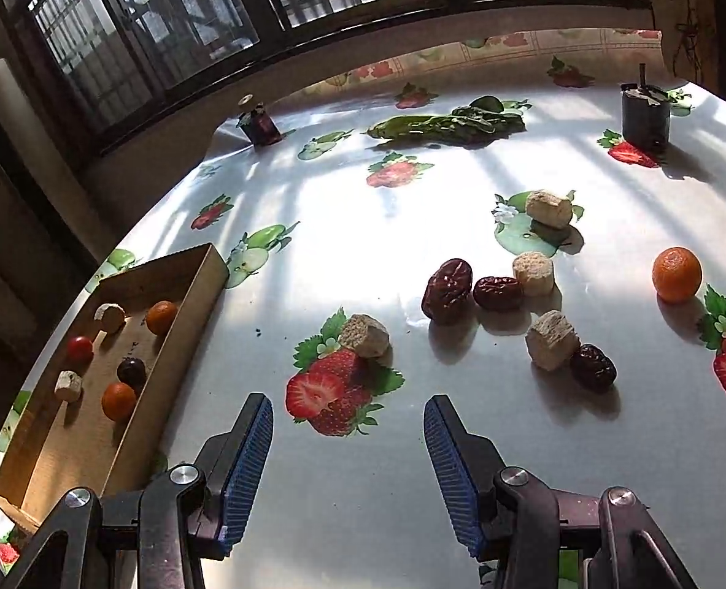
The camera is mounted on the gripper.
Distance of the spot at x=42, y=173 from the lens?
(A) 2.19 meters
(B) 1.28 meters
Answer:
(B) 1.28 meters
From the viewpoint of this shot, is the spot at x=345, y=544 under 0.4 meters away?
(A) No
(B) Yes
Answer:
(B) Yes
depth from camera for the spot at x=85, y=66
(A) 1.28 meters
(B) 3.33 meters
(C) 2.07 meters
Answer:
(A) 1.28 meters
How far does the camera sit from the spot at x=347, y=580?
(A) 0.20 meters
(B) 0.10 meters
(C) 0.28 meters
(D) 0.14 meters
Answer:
(D) 0.14 meters
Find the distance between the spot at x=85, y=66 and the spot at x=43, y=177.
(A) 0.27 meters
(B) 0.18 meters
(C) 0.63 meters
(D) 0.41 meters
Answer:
(C) 0.63 meters
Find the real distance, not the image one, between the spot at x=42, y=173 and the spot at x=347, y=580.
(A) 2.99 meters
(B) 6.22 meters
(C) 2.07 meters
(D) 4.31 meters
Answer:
(C) 2.07 meters
